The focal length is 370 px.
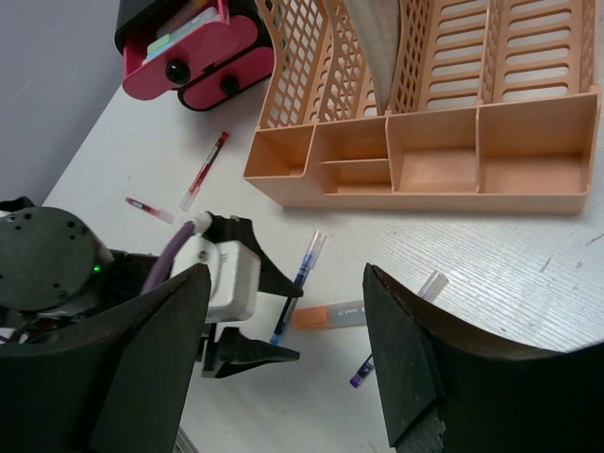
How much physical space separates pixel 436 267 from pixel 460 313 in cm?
5.0

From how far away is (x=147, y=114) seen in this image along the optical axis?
0.75 m

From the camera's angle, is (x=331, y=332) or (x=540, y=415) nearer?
(x=540, y=415)

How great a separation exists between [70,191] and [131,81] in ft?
1.38

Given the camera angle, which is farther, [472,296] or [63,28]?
[63,28]

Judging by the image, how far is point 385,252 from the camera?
0.40m

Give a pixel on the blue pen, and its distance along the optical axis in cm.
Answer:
(302, 274), 43.9 cm

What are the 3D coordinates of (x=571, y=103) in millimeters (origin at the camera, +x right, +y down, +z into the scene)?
(208, -100, 283)

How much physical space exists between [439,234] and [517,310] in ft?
0.33

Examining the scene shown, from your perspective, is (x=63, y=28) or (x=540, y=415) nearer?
(x=540, y=415)

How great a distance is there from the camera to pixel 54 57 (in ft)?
2.56

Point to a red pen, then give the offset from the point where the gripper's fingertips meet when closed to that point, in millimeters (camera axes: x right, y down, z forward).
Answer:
(205,167), offset (-150, -121, 446)

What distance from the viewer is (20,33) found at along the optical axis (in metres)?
0.73

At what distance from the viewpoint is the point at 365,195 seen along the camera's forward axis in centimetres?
39.3

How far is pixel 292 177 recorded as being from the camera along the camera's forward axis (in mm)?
389

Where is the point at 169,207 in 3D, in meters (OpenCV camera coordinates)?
(-0.220, -0.041, 0.610)

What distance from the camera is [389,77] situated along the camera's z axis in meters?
0.34

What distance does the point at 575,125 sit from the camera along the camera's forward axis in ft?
0.99

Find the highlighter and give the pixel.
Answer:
(330, 315)

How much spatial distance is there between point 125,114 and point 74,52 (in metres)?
0.18
